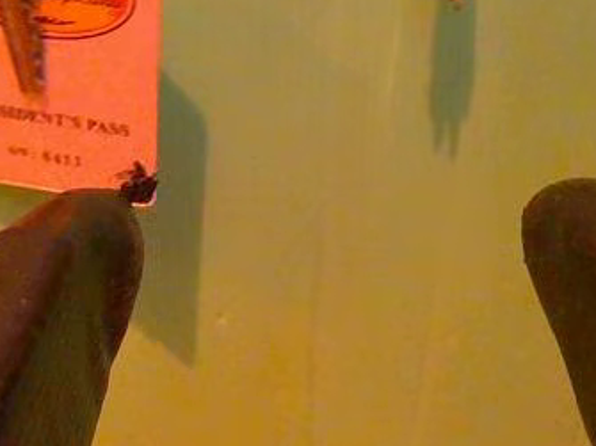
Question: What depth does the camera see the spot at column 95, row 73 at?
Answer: ~150 millimeters.

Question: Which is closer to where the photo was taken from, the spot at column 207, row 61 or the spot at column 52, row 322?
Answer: The spot at column 52, row 322.

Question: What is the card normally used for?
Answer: Showing permission to enter

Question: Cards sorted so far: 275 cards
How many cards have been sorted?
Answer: 275 cards

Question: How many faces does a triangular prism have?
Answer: Five

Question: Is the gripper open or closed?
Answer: Open

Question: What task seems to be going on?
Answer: The gripper seems to be handling or reaching for a hanging pass card.

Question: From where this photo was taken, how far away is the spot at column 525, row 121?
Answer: ~217 millimeters.

